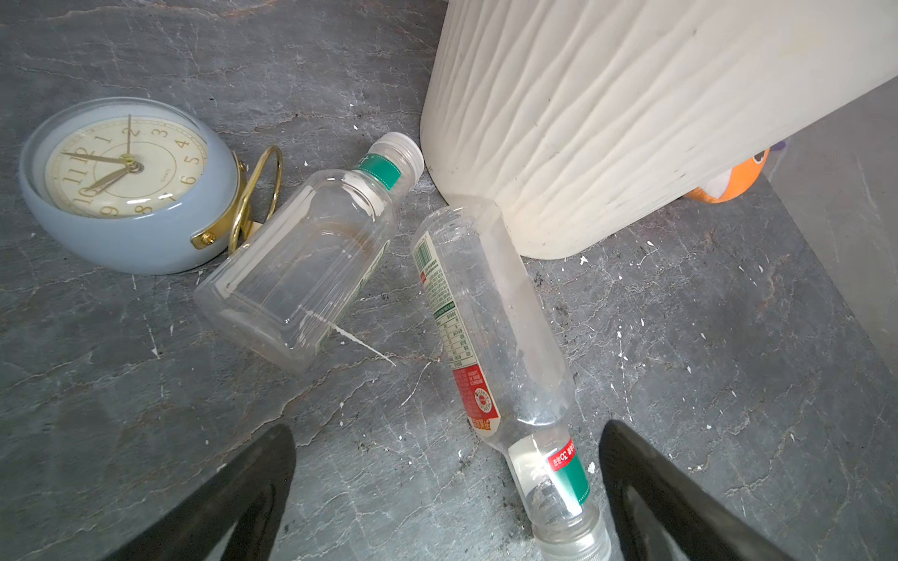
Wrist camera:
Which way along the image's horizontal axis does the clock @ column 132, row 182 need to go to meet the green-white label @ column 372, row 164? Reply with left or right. right
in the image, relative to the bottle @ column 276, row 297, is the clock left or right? left
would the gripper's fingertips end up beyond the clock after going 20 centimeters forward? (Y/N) Y
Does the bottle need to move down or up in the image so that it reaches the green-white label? up
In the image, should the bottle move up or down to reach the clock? up
